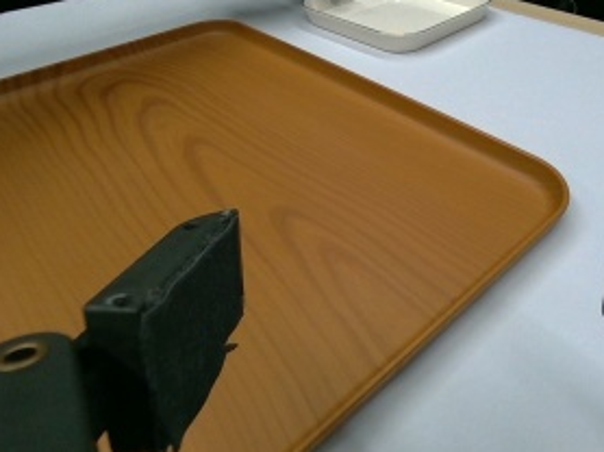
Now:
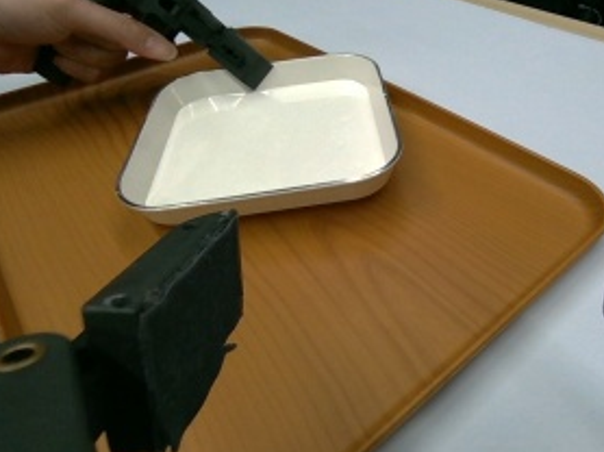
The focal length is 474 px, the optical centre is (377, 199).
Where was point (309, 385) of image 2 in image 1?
[263, 376]
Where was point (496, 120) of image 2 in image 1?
[460, 107]
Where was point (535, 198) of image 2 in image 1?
[496, 183]
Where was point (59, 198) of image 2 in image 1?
[12, 198]
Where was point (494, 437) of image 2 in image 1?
[448, 421]
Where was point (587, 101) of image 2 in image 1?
[551, 86]
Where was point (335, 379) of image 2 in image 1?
[289, 369]
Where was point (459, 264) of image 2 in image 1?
[418, 250]
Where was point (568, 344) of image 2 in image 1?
[524, 326]
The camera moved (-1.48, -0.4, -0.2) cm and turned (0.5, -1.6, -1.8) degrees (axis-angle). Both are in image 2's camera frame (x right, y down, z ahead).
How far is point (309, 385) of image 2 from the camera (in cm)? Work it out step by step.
Match in image 1: (263, 376)
Lens distortion: small
Without the rotation = (263, 376) rotated by (-0.5, 1.6, 1.8) degrees = (271, 376)
Parallax in x = 271 - 309 = -38 px
Pixels from centre = 271 - 377 = -106 px
Depth = (focal length · move right - pixels from centre · move ahead) / parallax = (474 · (-1.48) - (-106) · (-0.2)) / (-38) = (-701.52 - 21.2) / (-38) = -722.72 / (-38) = 19.0 cm
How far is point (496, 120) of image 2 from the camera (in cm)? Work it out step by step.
Match in image 1: (460, 107)
Lens distortion: small
Without the rotation = (460, 107) rotated by (-0.5, 1.6, 1.8) degrees = (476, 114)
Parallax in x = 476 - 496 = -20 px
Pixels from centre = 476 - 377 = 99 px
Depth = (focal length · move right - pixels from centre · move ahead) / parallax = (474 · (-1.48) - 99 · (-0.2)) / (-20) = (-701.52 - (-19.8)) / (-20) = -681.72 / (-20) = 34.1 cm
